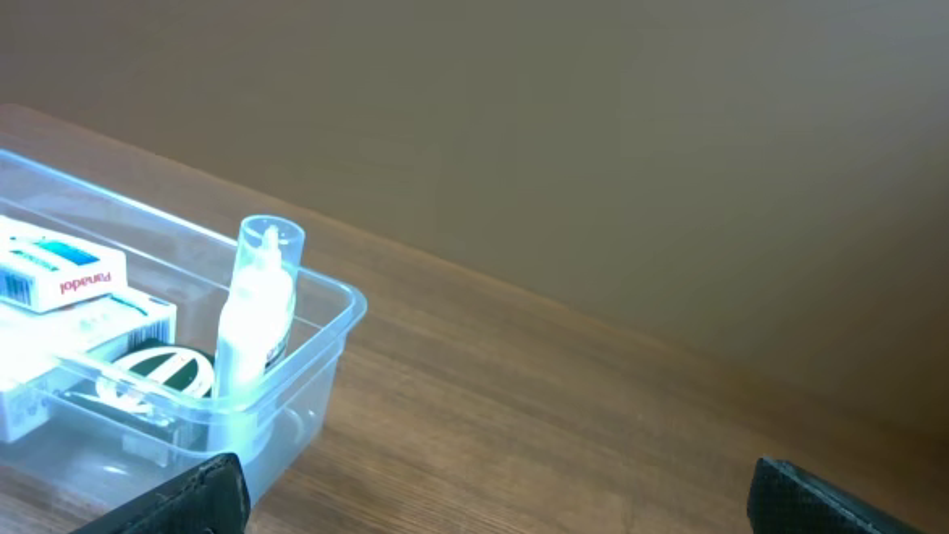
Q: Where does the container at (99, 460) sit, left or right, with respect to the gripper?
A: Left.
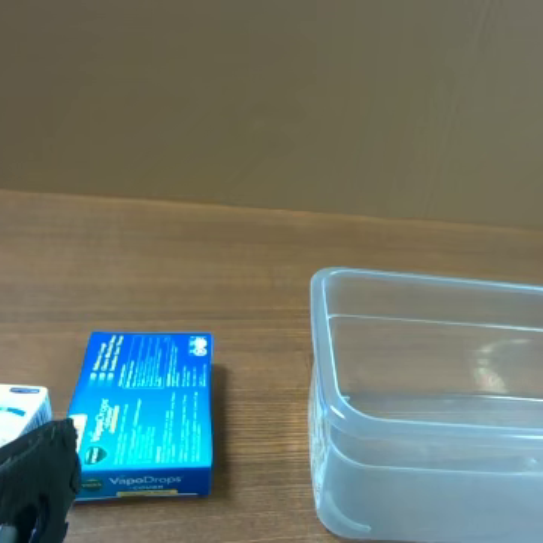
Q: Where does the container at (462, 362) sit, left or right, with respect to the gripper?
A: Right.
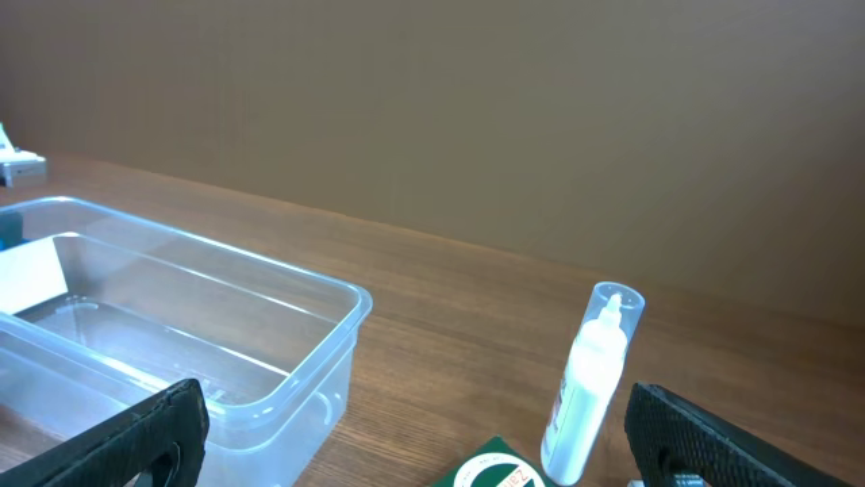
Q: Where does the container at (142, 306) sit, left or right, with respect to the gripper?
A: Left.
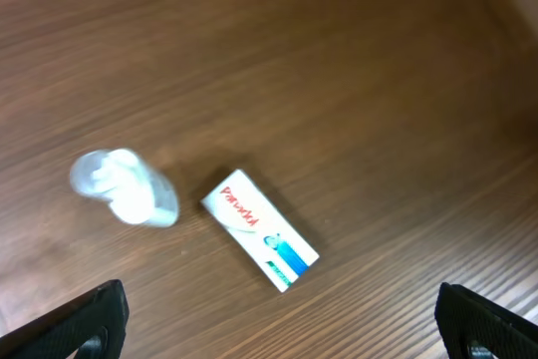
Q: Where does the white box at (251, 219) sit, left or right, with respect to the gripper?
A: Left.
